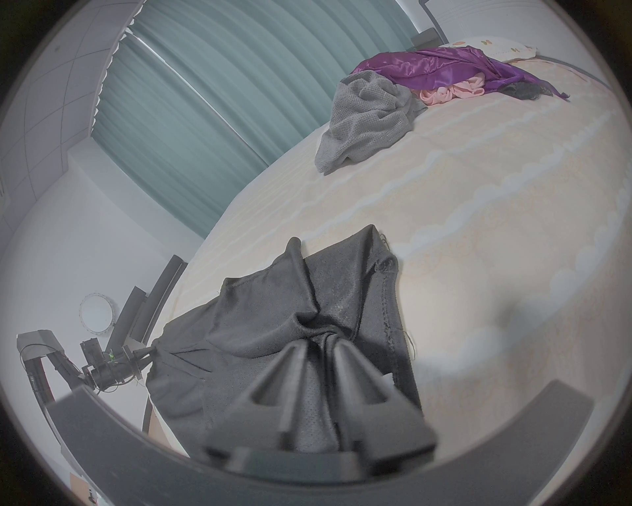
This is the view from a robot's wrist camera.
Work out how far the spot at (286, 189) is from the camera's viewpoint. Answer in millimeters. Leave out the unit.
396

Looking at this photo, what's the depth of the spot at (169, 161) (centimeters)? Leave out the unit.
139.1

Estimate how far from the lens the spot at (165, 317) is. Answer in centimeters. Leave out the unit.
54.7

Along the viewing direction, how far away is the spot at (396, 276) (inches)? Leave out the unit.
4.4

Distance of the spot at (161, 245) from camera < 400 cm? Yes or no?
yes

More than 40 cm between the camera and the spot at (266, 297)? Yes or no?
no

